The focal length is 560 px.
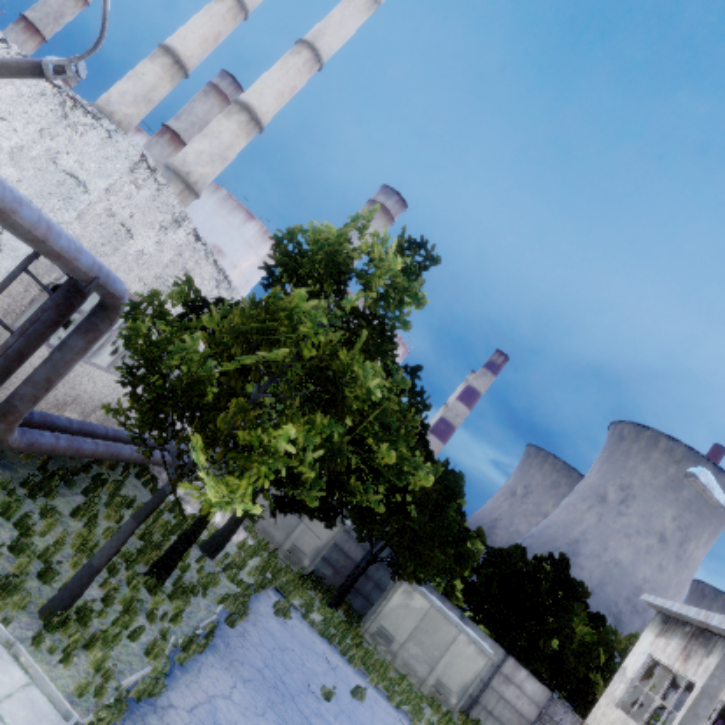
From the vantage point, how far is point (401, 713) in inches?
860

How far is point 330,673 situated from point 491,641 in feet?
46.9

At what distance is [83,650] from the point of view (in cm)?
1038

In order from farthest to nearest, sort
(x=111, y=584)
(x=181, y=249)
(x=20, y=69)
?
(x=181, y=249)
(x=111, y=584)
(x=20, y=69)

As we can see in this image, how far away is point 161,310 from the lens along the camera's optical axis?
10531mm

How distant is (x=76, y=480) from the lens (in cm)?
1678

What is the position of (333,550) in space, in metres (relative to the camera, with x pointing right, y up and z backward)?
(-1.68, -10.31, -31.88)

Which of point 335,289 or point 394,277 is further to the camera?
point 335,289

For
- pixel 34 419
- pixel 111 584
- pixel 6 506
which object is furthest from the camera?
pixel 34 419

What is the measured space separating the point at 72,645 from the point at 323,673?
11.1m

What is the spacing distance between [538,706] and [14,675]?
28.9 m

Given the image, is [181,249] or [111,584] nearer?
[111,584]

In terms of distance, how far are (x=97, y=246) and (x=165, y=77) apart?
28.1 metres

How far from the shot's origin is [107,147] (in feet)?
41.8

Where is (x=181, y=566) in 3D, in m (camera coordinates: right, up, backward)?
(-5.47, -6.04, -17.10)

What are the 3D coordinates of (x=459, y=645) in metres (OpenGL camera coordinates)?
(4.49, -13.12, -27.39)

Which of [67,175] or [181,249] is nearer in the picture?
[67,175]

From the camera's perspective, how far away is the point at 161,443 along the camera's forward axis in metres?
10.7

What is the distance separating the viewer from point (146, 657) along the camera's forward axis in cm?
1177

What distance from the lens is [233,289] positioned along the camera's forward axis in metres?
22.0

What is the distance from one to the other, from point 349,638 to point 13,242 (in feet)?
69.8

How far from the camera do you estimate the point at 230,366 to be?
1043 cm

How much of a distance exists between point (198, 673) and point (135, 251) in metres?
10.6
